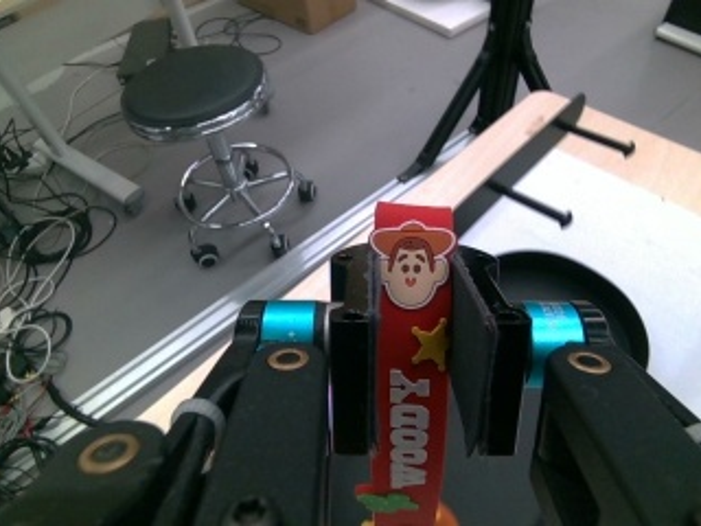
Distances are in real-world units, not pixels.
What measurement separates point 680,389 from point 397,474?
35.1cm

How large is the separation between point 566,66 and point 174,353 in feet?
5.43

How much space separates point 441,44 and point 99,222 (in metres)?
1.40

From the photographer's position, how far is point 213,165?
1.47 meters

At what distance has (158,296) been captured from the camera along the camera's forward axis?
4.136 ft

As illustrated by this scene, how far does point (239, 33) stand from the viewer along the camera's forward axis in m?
2.08

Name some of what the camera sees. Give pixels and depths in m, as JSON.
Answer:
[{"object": "red strap", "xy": [404, 371], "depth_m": 0.094}, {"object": "rack", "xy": [520, 163], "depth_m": 0.257}]

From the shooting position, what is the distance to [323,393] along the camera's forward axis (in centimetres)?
6.4

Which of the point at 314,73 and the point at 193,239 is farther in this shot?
the point at 314,73

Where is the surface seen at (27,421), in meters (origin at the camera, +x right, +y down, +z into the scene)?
(-0.715, 0.352, 1.065)

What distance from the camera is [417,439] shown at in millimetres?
101

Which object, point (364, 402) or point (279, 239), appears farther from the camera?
point (279, 239)

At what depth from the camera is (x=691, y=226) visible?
44.7 centimetres

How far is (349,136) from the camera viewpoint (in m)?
1.58

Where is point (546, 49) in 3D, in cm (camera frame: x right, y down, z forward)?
(76.3, -83.1, 181.9)

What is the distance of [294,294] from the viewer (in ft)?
1.54

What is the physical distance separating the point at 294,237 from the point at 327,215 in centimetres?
11.7

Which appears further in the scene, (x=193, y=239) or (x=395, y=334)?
(x=193, y=239)
